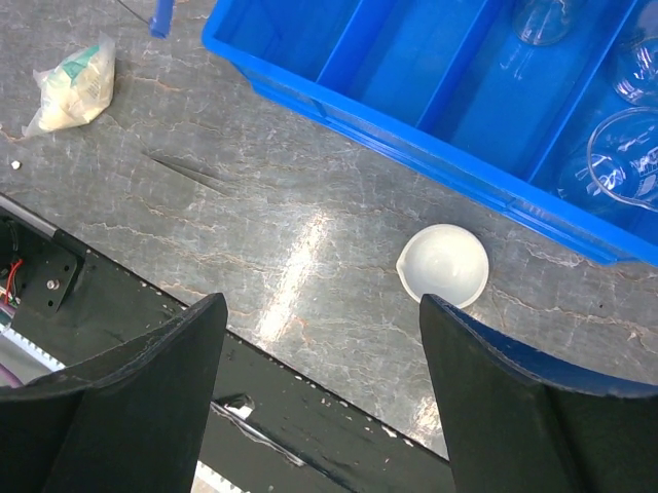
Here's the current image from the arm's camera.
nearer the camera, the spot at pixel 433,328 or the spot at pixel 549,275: spot at pixel 433,328
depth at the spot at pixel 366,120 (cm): 26.0
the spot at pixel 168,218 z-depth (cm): 38.9
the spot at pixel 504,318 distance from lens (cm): 31.1
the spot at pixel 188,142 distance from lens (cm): 39.0
